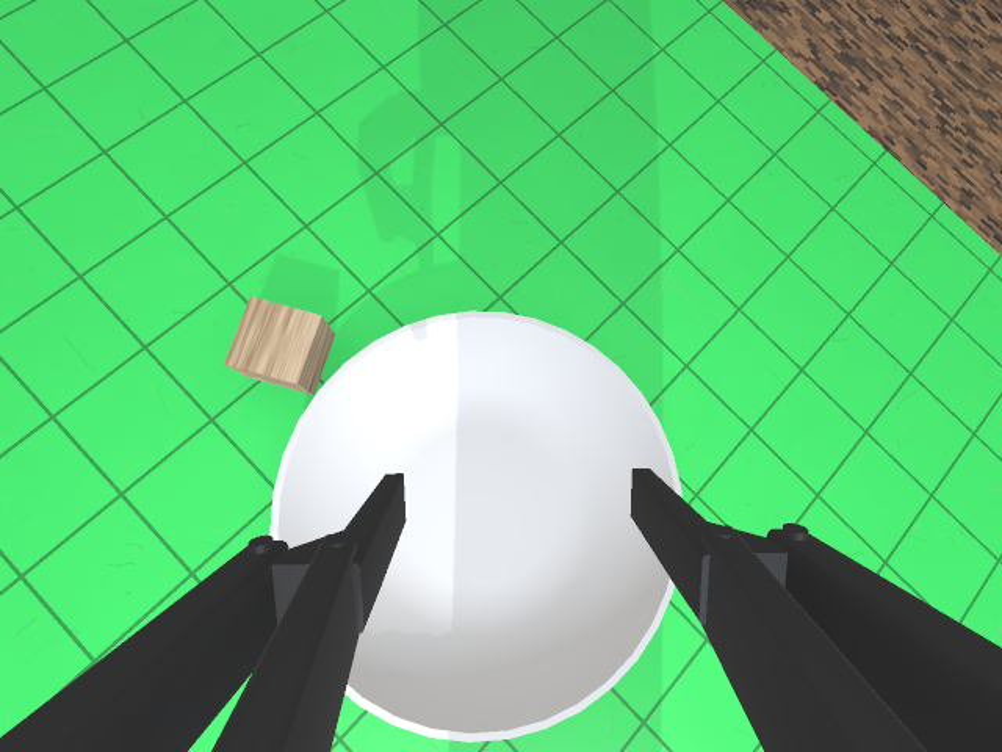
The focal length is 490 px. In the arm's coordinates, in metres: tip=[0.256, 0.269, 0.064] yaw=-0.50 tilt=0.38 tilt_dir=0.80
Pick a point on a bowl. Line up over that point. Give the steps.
Bowl: at (489, 520)
Going straight down, the gripper lands at: (487, 488)
Error right in the image: about 0.001 m
Error up in the image: about -0.016 m
Image right, in the arm's axes = (cos(yaw), sin(yaw)) = (cos(-0.50), sin(-0.50)) = (0.878, -0.479)
Image up, in the arm's axes = (-sin(yaw), cos(yaw)) = (0.479, 0.878)
Move = error right * image right + error up * image up = 0.001 * (0.878, -0.479) + (-0.016) * (0.479, 0.878) = (-0.007, -0.015) m
Goal = tip + move = (0.256, 0.269) + (-0.007, -0.015) = (0.249, 0.254) m
Distance to move = sqrt((-0.007)^2 + (-0.015)^2) = 0.017 m
Lined up before moving (within 0.02 m)? 0.017 < 0.02, so yes
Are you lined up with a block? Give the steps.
Block: at (281, 345)
Going straight down, the gripper lands at: (487, 488)
Error right in the image: about -0.093 m
Error up in the image: about 0.063 m
Image right, in the arm's axes = (cos(yaw), sin(yaw)) = (cos(-0.50), sin(-0.50)) = (0.878, -0.479)
Image up, in the arm's axes = (-sin(yaw), cos(yaw)) = (0.479, 0.878)
Move = error right * image right + error up * image up = -0.093 * (0.878, -0.479) + 0.063 * (0.479, 0.878) = (-0.051, 0.100) m
Goal = tip + move = (0.256, 0.269) + (-0.051, 0.100) = (0.205, 0.369) m
Distance to move = sqrt((-0.051)^2 + 0.100^2) = 0.112 m
Lined up (within 0.02 m)? 0.112 >= 0.02, so no
